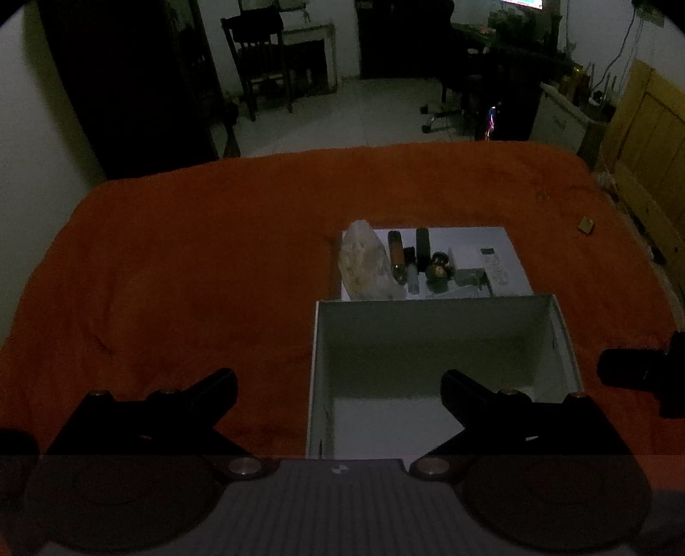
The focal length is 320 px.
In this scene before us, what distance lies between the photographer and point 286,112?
2276mm

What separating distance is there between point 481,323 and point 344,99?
2544 mm

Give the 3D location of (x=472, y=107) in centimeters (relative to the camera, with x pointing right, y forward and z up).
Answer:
(82.5, 162.3, 118.7)

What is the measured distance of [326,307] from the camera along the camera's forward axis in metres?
0.426

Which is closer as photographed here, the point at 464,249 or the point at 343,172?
the point at 464,249

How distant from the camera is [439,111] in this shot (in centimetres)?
194.3

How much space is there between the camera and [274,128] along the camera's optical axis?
6.943ft

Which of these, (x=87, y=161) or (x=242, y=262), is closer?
(x=242, y=262)

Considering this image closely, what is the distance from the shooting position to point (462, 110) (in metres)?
1.773

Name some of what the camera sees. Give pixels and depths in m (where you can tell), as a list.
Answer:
- orange cloth (193, 257): 0.690 m
- empty white box (428, 342): 0.501 m
- wooden chair (261, 51): 1.904 m
- yellow door (647, 141)

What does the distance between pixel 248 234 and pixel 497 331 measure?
566 mm

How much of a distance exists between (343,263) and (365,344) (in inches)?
5.57

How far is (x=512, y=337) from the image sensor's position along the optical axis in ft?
1.589

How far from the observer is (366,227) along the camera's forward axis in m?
0.544

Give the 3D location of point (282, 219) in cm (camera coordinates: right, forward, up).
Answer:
(-13.8, 73.4, 18.4)

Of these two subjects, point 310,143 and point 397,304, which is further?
point 310,143

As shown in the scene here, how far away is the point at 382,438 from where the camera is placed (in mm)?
430

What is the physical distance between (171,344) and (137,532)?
0.605 m
